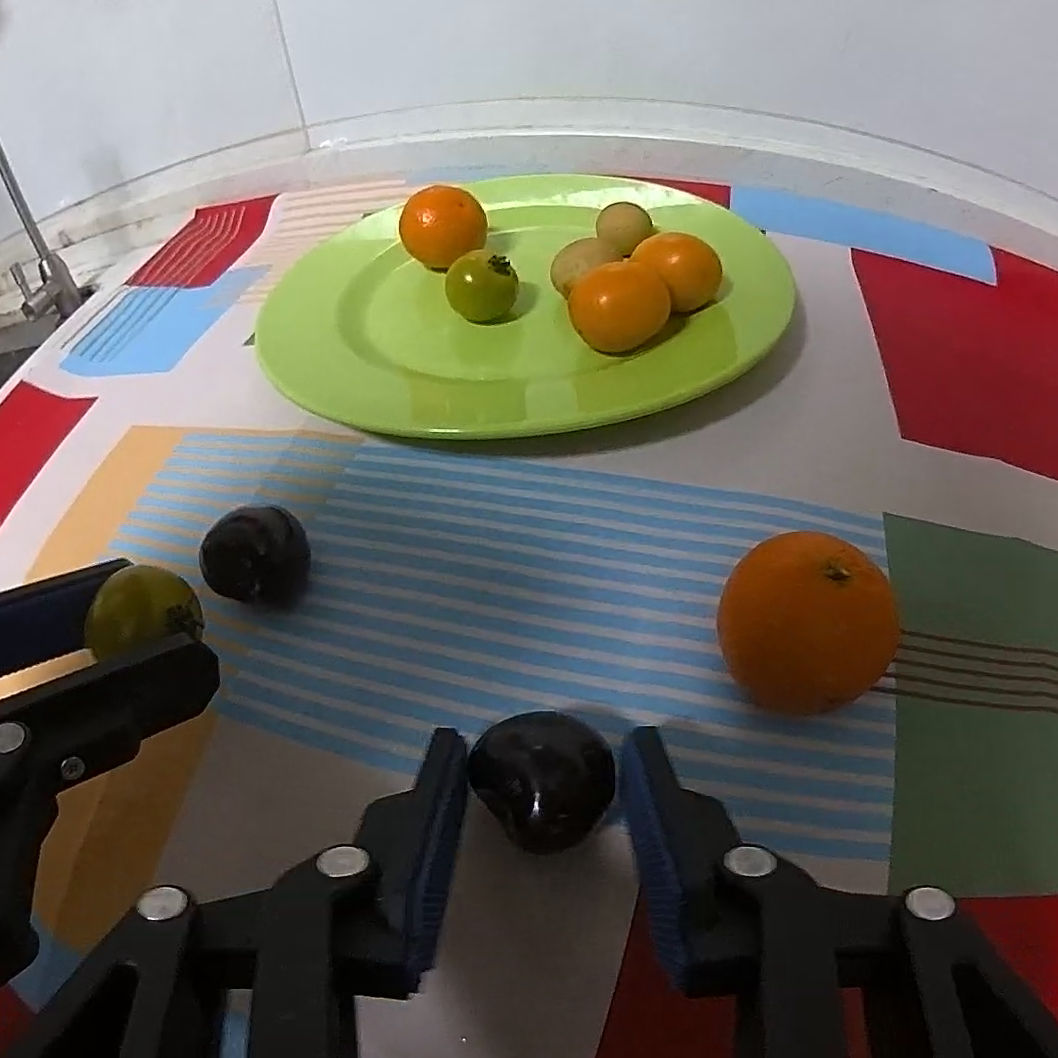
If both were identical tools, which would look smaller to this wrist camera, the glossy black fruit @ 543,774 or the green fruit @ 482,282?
the green fruit

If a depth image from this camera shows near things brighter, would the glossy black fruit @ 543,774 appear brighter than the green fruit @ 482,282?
yes

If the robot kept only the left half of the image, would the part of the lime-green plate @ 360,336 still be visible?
yes

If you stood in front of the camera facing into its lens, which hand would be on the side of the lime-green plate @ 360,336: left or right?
right

